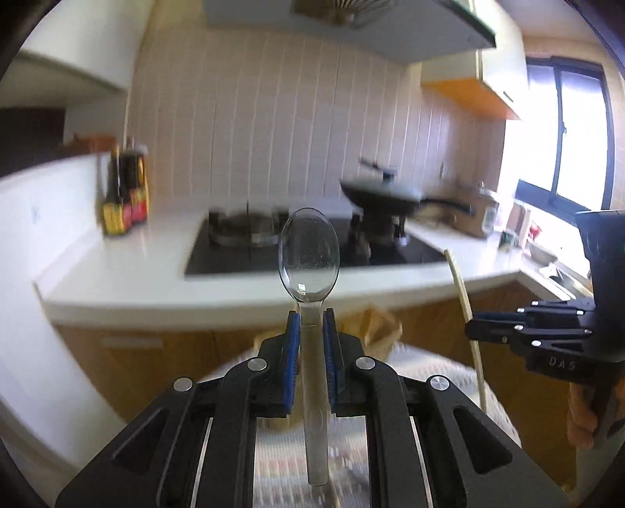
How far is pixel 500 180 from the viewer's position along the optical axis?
3.386ft

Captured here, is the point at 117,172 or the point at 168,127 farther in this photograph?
the point at 168,127

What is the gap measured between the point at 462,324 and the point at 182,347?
0.851m

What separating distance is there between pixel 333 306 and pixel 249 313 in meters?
0.154

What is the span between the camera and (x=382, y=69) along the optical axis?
31.01 inches

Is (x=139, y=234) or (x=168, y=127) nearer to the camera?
(x=139, y=234)

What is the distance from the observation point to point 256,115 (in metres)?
0.763

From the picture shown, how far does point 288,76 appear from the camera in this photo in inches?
28.41

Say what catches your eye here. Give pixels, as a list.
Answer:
- clear plastic spoon (308, 254)

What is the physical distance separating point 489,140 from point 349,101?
0.929 m

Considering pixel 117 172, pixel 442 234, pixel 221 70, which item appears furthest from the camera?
pixel 442 234

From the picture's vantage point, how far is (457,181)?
1.171 metres

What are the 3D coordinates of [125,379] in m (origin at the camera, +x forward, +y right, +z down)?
(0.392, -0.452, 0.290)

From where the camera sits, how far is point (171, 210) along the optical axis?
81.2 cm

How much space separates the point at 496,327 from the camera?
0.138 metres

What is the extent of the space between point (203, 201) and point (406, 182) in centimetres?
92.8

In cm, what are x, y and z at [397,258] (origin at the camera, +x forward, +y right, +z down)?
(61.7, 22.6, -0.2)

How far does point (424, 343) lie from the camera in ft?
2.197
